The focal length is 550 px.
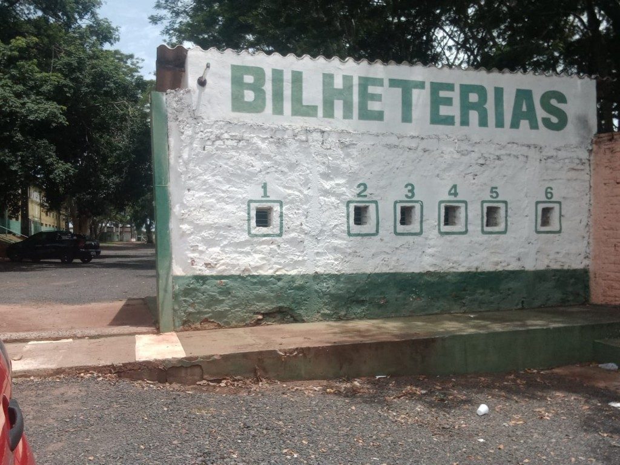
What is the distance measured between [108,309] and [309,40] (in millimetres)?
8268

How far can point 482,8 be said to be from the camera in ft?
41.7

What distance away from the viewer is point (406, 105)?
7707 millimetres

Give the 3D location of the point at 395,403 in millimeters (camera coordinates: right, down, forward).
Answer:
(827, 1651, 5273)

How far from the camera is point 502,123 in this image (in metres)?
8.09

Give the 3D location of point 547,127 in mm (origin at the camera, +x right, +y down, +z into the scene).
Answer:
(3611, -1596, 8305)

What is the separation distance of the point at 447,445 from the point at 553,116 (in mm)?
5906

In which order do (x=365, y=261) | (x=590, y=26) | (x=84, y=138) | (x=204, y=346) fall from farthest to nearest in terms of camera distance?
1. (x=84, y=138)
2. (x=590, y=26)
3. (x=365, y=261)
4. (x=204, y=346)

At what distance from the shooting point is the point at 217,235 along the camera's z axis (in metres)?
6.86

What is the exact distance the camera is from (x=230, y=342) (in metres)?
6.09

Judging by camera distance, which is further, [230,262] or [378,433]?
[230,262]

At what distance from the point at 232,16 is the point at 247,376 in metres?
12.4

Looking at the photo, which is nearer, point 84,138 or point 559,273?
point 559,273

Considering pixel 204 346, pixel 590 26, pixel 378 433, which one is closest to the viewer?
pixel 378 433

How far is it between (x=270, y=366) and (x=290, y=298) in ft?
4.93

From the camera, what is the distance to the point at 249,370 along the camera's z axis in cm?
570

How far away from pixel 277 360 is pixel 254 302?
4.53 ft

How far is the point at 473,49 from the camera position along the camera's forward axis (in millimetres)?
14484

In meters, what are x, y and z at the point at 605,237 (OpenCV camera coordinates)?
(4.52, 0.08, 8.36)

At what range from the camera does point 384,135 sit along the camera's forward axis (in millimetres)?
7590

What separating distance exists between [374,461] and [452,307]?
423 cm

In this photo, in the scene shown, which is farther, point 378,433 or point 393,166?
point 393,166

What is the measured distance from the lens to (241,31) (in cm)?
1622
